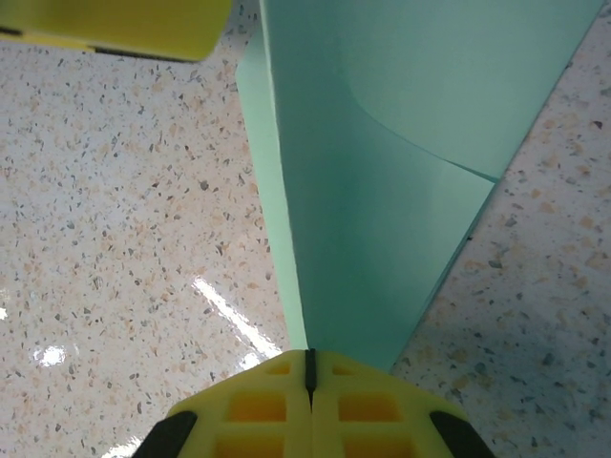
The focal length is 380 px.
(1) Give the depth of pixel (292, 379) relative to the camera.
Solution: About 7.4 cm
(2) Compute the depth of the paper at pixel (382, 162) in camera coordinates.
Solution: About 11.2 cm
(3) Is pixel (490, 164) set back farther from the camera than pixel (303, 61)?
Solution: No
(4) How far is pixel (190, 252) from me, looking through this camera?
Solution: About 13.6 cm
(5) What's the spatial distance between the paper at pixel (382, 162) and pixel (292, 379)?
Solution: About 6.8 cm
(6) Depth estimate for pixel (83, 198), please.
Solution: About 15.9 cm
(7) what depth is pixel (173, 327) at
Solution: About 13.6 cm
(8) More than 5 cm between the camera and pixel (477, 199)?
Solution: Yes
